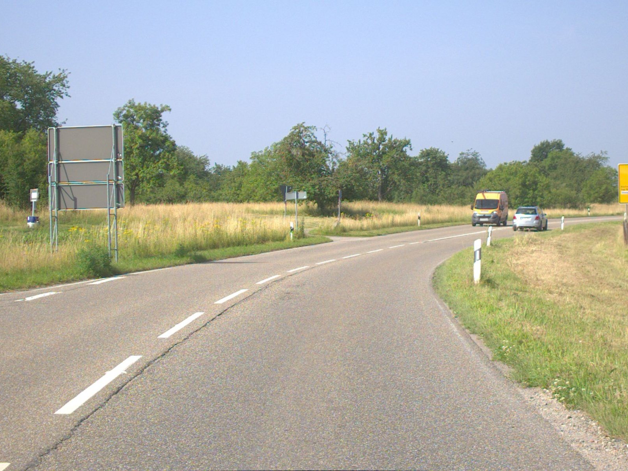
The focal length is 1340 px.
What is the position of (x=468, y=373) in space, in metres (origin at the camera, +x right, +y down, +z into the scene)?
(1.45, 1.29, 12.62)

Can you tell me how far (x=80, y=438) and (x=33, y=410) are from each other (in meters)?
1.34

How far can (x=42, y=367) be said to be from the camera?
12.9 metres

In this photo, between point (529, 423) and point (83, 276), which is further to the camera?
point (83, 276)

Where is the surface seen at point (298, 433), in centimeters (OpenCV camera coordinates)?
(-10, 134, 915)

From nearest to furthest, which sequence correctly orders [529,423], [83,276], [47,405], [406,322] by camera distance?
[529,423]
[47,405]
[406,322]
[83,276]

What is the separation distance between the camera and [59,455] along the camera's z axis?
8278mm

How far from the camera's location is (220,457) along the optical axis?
8274mm

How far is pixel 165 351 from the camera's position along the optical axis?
565 inches

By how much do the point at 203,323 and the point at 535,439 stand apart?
9.29m

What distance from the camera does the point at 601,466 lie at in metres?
8.24

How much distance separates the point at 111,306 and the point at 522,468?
13.3m

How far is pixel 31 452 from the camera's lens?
8.42 m

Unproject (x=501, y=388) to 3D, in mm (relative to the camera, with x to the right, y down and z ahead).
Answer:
(1614, 1314, 11627)

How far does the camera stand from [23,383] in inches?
462

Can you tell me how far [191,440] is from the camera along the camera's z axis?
891cm

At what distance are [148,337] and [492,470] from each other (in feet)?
27.6

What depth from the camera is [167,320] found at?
1848 centimetres

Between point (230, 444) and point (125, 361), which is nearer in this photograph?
point (230, 444)

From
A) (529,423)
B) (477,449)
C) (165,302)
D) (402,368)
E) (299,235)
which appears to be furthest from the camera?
(299,235)

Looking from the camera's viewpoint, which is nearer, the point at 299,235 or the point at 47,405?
the point at 47,405

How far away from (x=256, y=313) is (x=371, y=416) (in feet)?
31.5

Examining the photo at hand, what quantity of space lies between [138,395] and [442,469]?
3.72 meters
